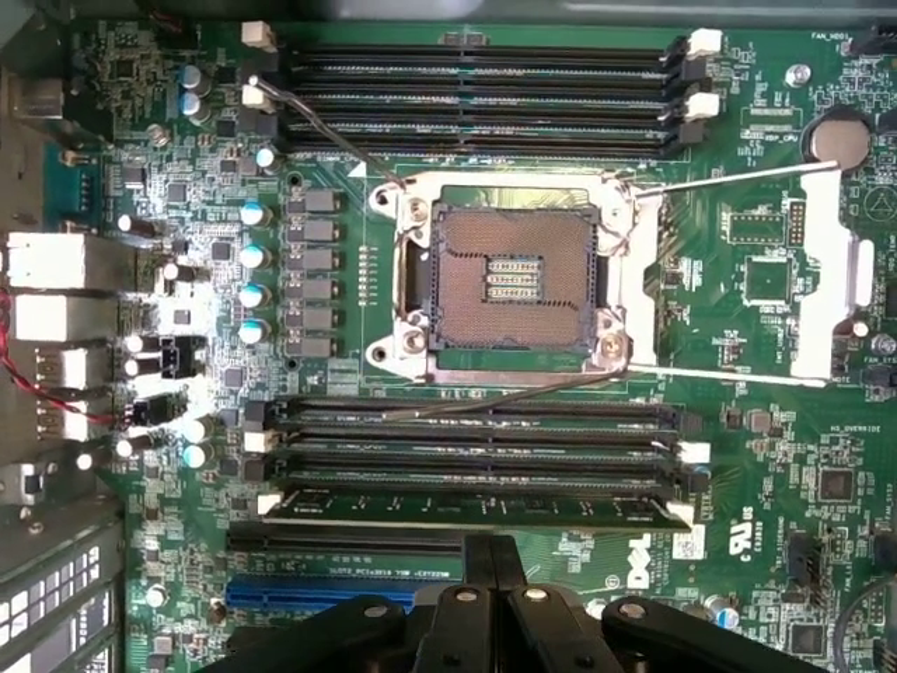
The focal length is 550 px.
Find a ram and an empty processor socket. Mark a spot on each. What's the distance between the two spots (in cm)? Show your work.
Ram: pixel (421, 502), depth ≈ 18.9 cm
Empty processor socket: pixel (510, 274), depth ≈ 19.9 cm
Gap across the image ≈ 8.6 cm
Depth gap = 19.9 - 18.9 = 1.0 cm
Straight-line distance = √(gap across the image² + depth gap²) = √(8.6² + 1.0²) = 8.7 cm
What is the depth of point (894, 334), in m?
0.20
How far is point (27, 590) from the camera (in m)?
0.16
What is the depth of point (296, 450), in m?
0.20
